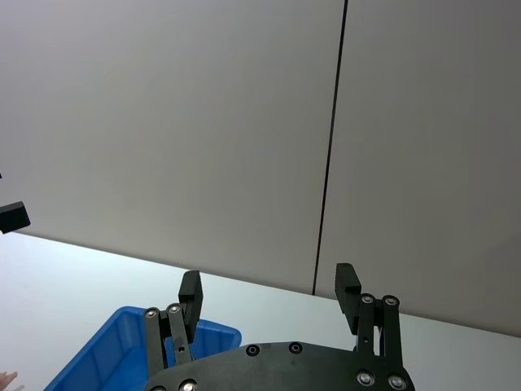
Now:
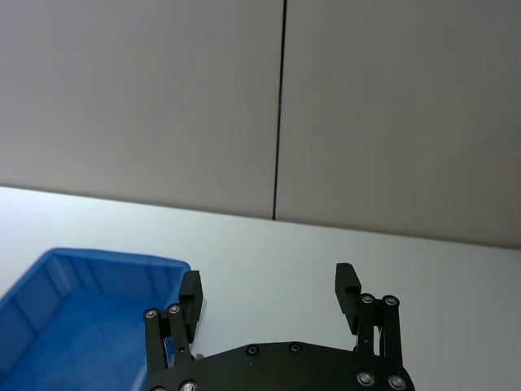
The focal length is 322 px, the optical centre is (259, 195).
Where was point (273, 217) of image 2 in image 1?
[313, 293]
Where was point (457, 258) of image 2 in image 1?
[501, 350]
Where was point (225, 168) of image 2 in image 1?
[272, 243]
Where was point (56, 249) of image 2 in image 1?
[127, 308]
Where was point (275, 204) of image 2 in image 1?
[315, 281]
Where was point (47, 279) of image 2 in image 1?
[116, 334]
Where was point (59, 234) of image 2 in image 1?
[122, 293]
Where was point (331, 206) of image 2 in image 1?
[370, 285]
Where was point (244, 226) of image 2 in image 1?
[286, 299]
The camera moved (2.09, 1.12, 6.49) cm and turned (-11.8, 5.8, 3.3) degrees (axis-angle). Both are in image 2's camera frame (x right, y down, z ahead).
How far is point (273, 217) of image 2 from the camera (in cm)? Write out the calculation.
Match in image 1: (313, 293)
Lens distortion: small
Corrected for the turn = (313, 293) rotated by (11.8, -5.8, -3.3) degrees = (282, 221)
Disparity in x = 282 − 273 = 9 px, too small to triangulate
Estimated depth ≈ 55.5 cm
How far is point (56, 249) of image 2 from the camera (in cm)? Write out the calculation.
Match in image 1: (127, 308)
Lens distortion: small
Corrected for the turn = (127, 308) rotated by (11.8, -5.8, -3.3) degrees = (100, 249)
Disparity in x = 100 − 56 = 44 px
Pixels from centre = 100 − 259 = -159 px
Depth = (focal length × move right − pixels from centre × move ahead) ÷ disparity = (322 × 2.09 − (-159) × 6.49) ÷ 44 = (672.98 − (-1031.91)) ÷ 44 = 1704.89 ÷ 44 = 38.7 cm
